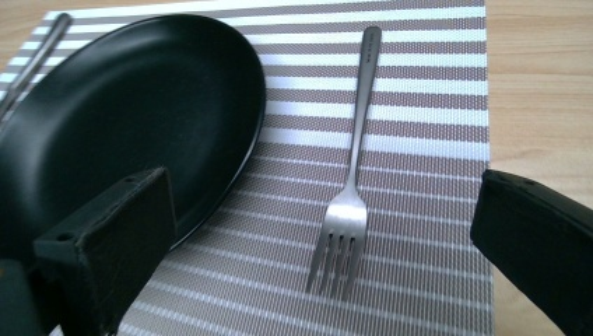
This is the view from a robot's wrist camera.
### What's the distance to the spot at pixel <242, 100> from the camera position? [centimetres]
20.1 centimetres.

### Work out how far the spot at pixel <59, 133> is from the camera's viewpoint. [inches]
9.4 inches.

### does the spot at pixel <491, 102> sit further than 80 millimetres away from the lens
Yep.

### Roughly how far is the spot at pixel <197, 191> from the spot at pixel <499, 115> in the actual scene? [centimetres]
18.4 centimetres.

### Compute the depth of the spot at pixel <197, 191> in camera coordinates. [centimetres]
18.5 centimetres.

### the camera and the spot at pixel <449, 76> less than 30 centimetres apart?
Yep.

